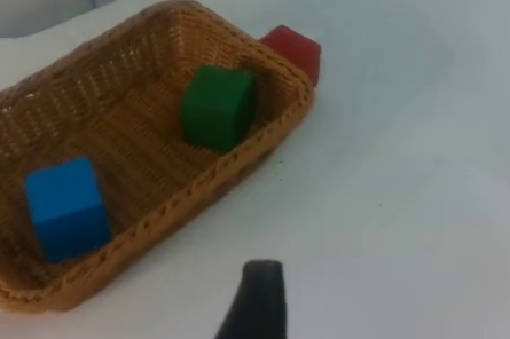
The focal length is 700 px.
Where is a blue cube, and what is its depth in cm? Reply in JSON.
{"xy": [63, 192], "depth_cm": 50.8}
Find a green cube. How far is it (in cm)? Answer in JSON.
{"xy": [218, 101], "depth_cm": 56.4}
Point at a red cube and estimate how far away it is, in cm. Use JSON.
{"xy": [303, 50], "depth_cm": 62.7}
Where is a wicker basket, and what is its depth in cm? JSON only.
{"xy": [101, 104], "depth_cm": 63.2}
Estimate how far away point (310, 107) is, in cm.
55.7
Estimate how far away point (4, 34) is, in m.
0.749
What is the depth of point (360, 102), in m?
0.647
